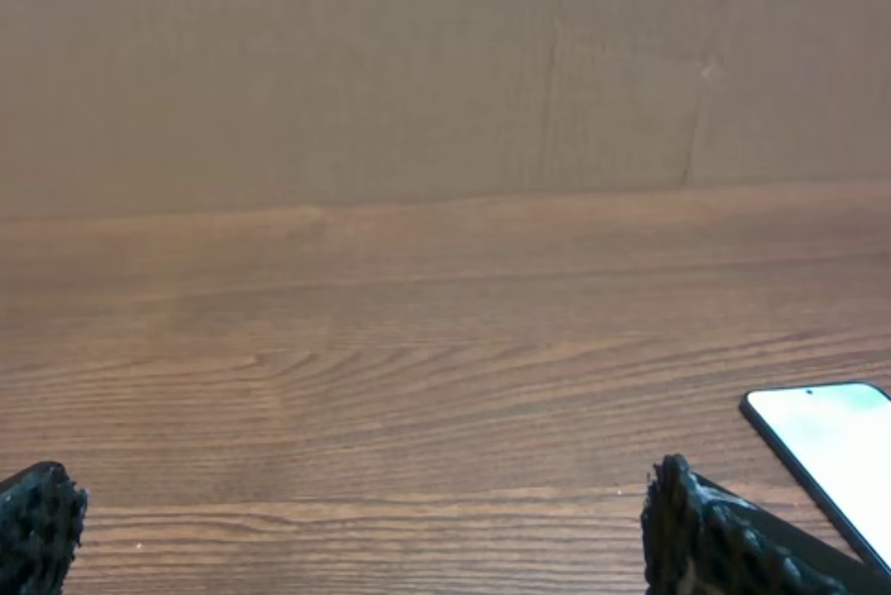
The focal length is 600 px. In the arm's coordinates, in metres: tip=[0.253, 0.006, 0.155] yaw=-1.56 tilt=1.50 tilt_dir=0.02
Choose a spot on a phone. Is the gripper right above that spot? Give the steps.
Phone: at (873, 466)
Where the gripper would land: below the image
Gap right in the image ≈ 0.236 m
Gap up in the image ≈ 0.140 m
Image right, in the arm's axes = (cos(yaw), sin(yaw)) = (cos(-1.56), sin(-1.56)) = (0.011, -1.000)
Image up, in the arm's axes = (-sin(yaw), cos(yaw)) = (1.000, 0.011)
Move = gap right · image right + gap up · image up = 0.236 · (0.011, -1.000) + 0.140 · (1.000, 0.011) = (0.143, -0.234) m
New position = tip + move = (0.253, 0.006) + (0.143, -0.234) = (0.396, -0.228) m
Distance to move = √(0.143² + (-0.234)²) = 0.274 m
Lined up (within 0.02 m)? 0.274 ≥ 0.02, so no
